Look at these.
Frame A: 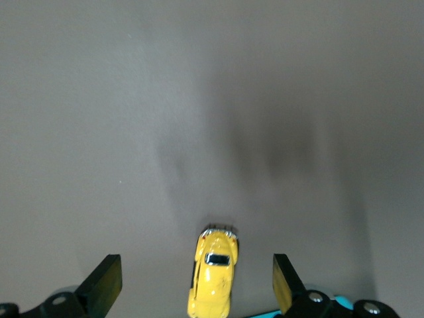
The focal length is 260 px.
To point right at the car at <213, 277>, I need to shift 10 millimeters right and 67 millimeters down.
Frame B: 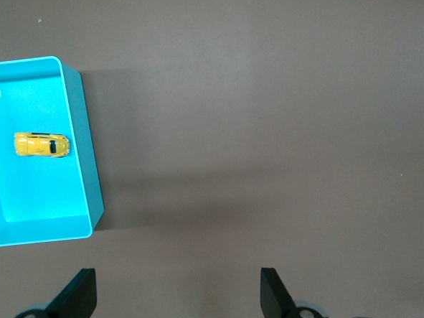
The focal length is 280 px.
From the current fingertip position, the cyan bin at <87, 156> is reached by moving 200 millimeters left, 50 millimeters up and 375 millimeters forward.
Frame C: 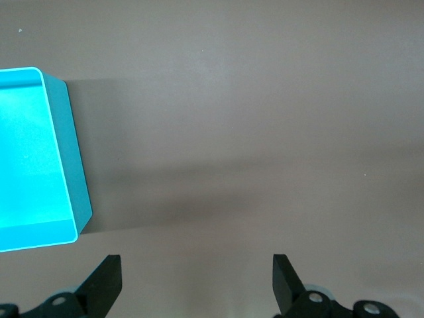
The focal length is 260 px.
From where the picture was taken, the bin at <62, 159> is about 466 millimeters away.
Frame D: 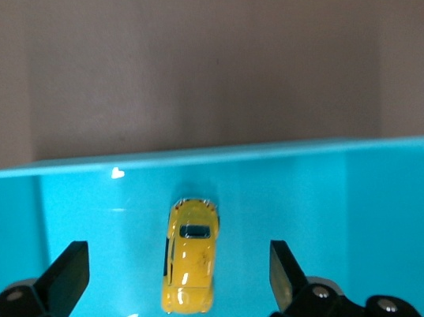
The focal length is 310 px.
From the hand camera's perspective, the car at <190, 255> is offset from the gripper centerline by 46 millimeters down.
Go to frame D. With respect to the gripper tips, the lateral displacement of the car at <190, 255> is 3 millimeters right.
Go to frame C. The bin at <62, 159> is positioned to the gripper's left.
